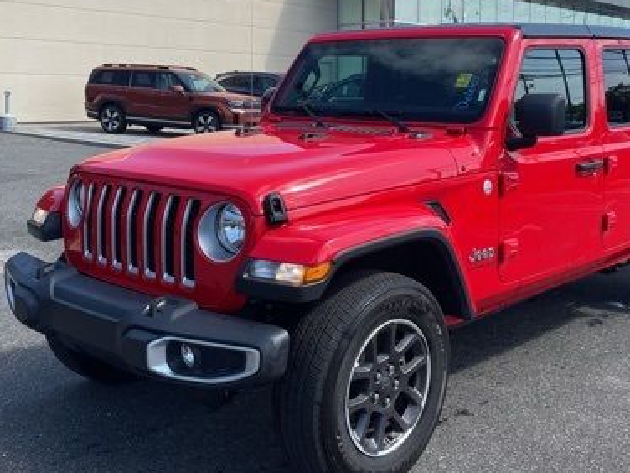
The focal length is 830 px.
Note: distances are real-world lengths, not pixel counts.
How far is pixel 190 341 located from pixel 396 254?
42.7 inches

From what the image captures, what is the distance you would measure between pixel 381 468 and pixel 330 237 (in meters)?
0.98

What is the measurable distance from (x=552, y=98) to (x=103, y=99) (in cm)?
1899

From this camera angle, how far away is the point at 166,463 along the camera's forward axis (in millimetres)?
3744

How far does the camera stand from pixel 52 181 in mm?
12379

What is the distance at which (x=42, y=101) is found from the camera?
24709mm

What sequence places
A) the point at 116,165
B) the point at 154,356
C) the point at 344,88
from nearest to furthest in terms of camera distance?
1. the point at 154,356
2. the point at 116,165
3. the point at 344,88

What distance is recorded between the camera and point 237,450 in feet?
12.7

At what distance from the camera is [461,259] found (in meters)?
3.73

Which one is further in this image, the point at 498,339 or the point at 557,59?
the point at 498,339

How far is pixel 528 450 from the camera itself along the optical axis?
12.4 ft

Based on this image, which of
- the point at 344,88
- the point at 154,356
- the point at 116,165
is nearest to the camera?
the point at 154,356

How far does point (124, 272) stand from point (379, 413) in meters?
1.23

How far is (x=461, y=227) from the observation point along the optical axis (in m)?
3.74

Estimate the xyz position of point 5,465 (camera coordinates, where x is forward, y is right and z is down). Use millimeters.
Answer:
(3745, -1339, 990)

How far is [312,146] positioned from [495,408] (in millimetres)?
1642

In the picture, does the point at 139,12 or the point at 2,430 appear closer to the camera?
the point at 2,430

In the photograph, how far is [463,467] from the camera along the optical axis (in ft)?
11.9

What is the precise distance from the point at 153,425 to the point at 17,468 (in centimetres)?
66

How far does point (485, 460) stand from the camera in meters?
3.69

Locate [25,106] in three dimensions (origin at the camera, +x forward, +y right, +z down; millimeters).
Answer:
(24413, -8377, -3791)

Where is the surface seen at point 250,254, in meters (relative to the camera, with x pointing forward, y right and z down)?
(3.12, -0.24, 0.06)
